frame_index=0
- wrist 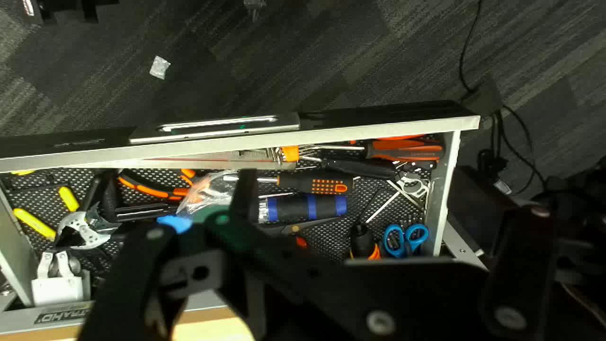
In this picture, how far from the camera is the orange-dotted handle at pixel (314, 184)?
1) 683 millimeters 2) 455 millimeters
2) 455 millimeters
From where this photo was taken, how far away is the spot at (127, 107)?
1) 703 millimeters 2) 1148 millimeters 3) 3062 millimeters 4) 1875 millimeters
2) 1148 millimeters
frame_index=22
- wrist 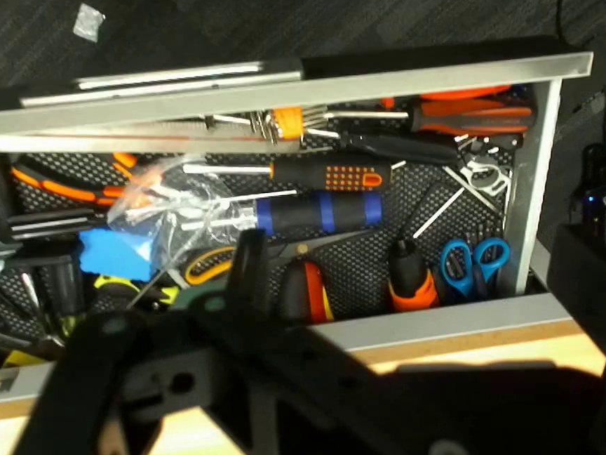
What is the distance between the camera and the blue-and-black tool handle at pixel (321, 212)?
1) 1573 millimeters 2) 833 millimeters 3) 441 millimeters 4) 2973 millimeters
3) 441 millimeters
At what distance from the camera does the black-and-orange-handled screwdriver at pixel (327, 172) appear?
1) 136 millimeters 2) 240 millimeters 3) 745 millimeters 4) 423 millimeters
4) 423 millimeters
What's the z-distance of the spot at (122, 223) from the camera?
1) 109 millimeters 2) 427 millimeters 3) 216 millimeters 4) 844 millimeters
2) 427 millimeters
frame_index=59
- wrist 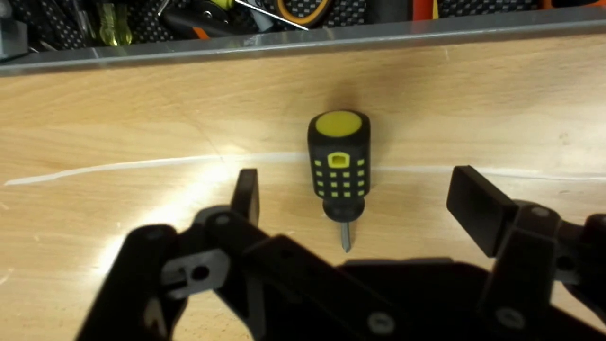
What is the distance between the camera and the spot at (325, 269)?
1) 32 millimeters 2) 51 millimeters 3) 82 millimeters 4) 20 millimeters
3) 82 millimeters
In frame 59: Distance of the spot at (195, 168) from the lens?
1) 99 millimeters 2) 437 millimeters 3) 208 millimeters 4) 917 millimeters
3) 208 millimeters
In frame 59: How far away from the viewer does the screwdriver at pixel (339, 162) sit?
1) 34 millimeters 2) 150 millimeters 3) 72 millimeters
2) 150 millimeters
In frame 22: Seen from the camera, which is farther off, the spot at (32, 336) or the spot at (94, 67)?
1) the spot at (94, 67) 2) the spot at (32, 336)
1) the spot at (94, 67)
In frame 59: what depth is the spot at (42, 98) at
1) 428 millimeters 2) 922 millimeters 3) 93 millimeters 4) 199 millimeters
4) 199 millimeters
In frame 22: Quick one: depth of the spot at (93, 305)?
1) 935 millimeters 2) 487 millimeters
2) 487 millimeters
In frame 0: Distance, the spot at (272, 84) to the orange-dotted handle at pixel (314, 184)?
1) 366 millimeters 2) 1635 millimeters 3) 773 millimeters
3) 773 millimeters
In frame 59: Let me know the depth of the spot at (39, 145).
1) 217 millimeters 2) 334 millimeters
1) 217 millimeters
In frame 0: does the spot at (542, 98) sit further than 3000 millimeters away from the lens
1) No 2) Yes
1) No
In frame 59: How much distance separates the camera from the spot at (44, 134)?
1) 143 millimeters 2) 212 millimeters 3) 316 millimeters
2) 212 millimeters
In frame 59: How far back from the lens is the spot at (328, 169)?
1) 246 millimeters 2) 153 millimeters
2) 153 millimeters
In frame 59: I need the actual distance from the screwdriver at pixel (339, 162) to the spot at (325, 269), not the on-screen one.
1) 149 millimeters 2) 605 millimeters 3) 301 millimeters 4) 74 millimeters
4) 74 millimeters
